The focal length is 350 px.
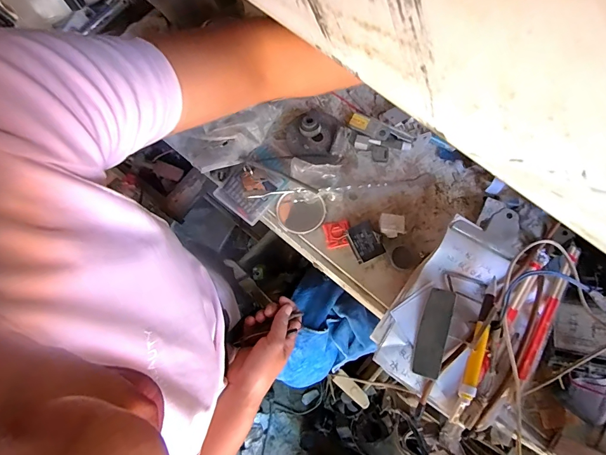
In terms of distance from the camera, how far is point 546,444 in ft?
1.28

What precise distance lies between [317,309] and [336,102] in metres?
0.35

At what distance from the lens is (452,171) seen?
481mm

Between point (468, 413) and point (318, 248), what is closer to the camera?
point (468, 413)

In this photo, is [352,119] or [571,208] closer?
[571,208]

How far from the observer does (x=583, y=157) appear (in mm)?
66

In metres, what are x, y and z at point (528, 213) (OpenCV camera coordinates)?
(0.291, -0.018, 0.439)

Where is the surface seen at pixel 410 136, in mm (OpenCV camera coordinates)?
(150, -125, 484)

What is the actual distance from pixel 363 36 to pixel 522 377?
1.258ft

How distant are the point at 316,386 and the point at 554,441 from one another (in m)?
1.01

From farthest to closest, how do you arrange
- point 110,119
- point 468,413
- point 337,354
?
point 337,354 > point 468,413 > point 110,119

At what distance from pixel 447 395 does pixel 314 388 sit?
109.0 cm

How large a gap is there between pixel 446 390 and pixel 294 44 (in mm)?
368

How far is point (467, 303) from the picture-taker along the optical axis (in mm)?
368

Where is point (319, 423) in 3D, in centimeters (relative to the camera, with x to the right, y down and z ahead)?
(6.2, 70.7, 128.0)

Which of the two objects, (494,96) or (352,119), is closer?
(494,96)

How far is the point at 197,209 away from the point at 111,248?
42.86 inches

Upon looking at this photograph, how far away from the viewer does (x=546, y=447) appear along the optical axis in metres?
0.39

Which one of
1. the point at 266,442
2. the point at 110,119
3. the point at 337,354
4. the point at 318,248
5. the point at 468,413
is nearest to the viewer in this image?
the point at 110,119

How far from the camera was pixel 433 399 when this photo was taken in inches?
14.00

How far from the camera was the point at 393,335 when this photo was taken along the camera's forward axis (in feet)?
1.19

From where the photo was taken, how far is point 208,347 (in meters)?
0.36

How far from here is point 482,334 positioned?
0.34 meters
